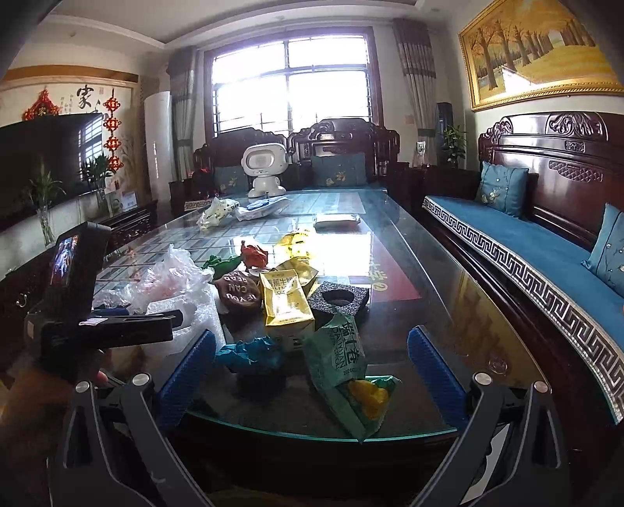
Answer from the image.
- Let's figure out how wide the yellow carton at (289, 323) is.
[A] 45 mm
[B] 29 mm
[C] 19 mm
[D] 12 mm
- [A]
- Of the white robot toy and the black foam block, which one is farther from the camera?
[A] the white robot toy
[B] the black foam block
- [A]
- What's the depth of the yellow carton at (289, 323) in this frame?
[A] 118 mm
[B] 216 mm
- [B]
